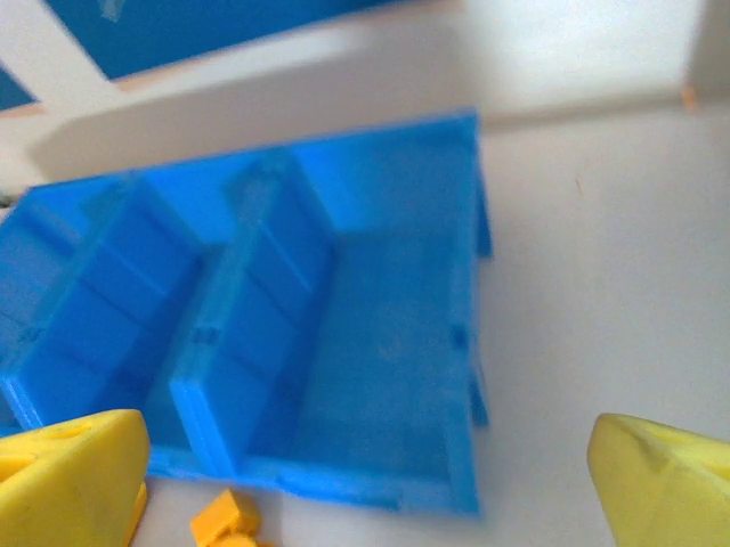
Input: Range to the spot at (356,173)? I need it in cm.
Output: 35.0 cm.
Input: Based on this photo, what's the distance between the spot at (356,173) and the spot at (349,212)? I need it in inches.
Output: 1.7 in.
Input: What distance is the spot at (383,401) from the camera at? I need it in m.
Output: 0.317 m.
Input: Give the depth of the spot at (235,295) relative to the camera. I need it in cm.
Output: 27.4 cm.
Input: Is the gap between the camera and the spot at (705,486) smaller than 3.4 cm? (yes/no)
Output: No.
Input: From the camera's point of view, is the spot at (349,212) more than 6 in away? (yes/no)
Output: Yes.
